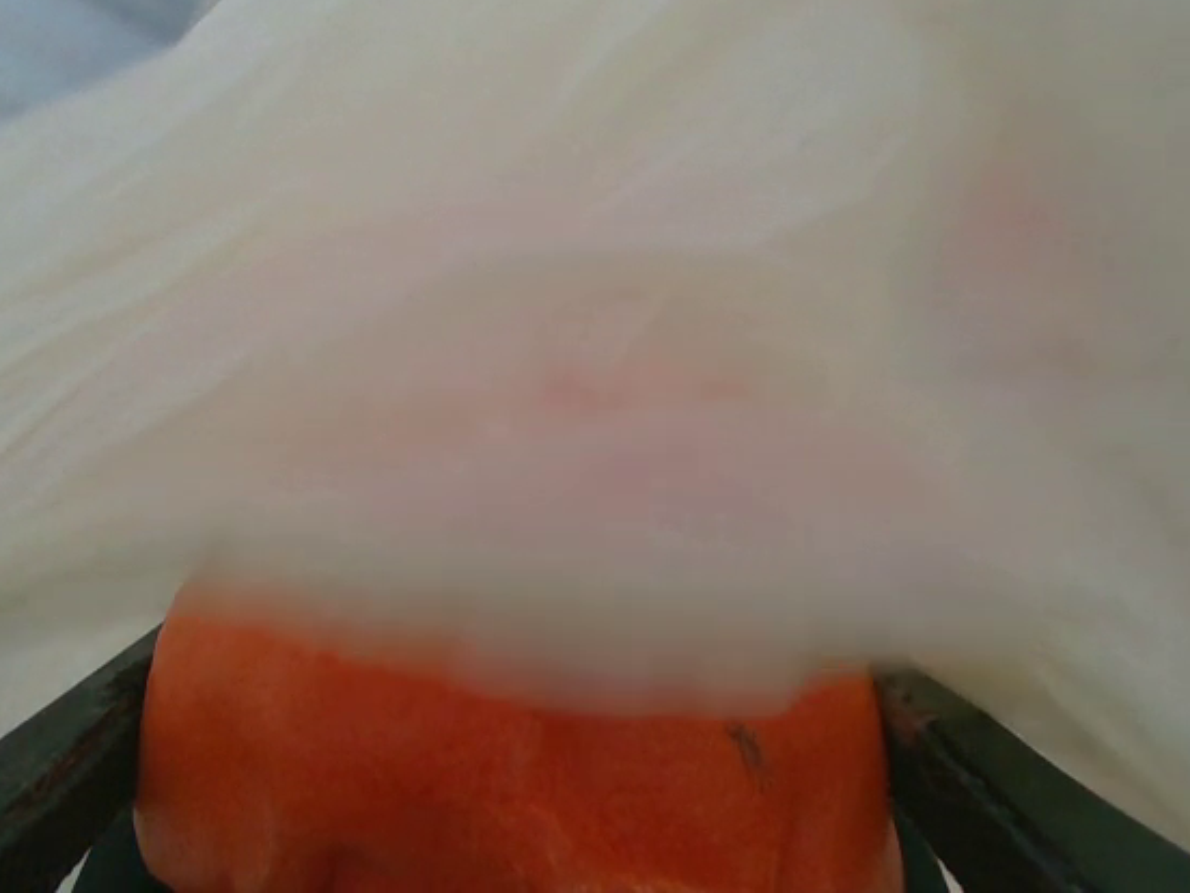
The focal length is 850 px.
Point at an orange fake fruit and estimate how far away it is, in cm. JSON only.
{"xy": [512, 786], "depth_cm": 6.5}
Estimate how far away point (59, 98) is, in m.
0.469
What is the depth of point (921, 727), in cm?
7.4
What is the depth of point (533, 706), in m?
0.070
